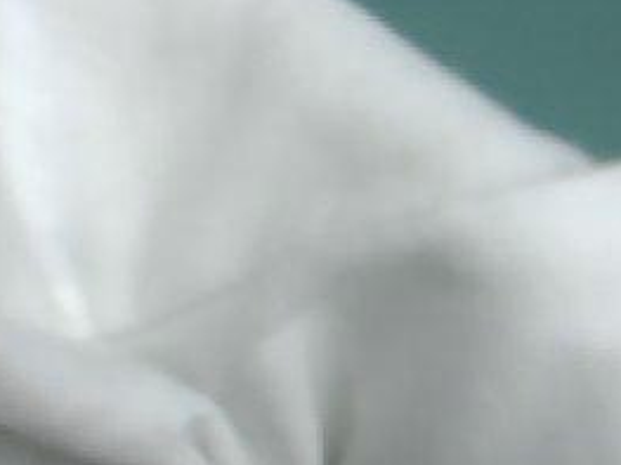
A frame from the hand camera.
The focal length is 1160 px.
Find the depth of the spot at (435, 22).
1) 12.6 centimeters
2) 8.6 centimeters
1
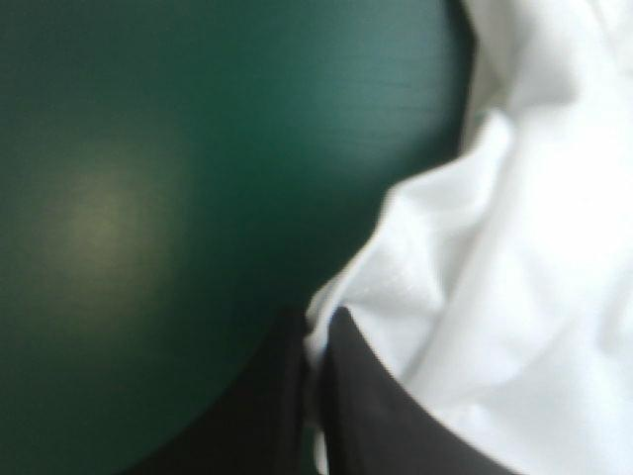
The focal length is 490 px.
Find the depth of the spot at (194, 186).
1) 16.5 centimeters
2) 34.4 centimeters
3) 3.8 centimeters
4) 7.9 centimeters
1
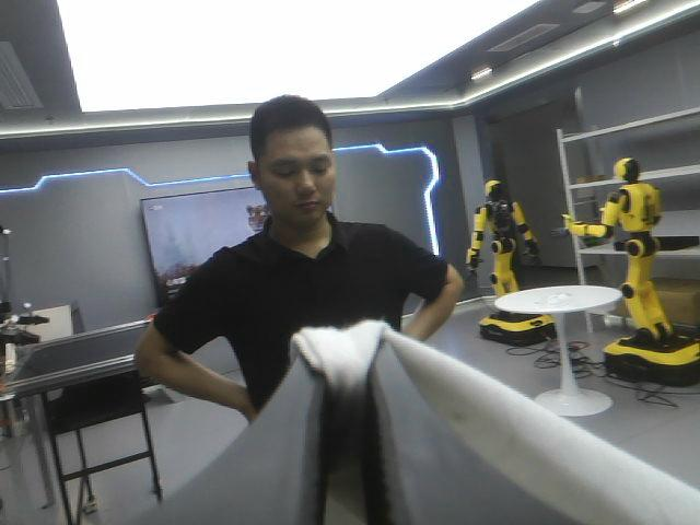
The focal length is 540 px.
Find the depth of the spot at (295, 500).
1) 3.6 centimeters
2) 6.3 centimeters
2
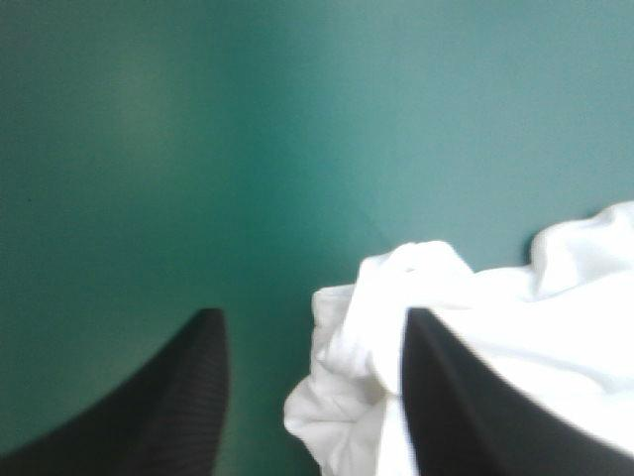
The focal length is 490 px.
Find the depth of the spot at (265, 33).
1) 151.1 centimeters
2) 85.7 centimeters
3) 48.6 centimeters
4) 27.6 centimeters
4
